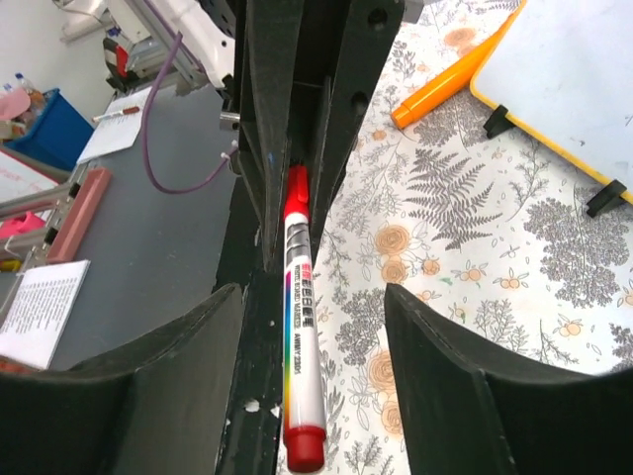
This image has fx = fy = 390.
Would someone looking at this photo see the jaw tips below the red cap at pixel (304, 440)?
no
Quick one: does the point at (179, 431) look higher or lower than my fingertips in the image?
lower
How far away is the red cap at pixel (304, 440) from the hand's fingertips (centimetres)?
6.7 centimetres
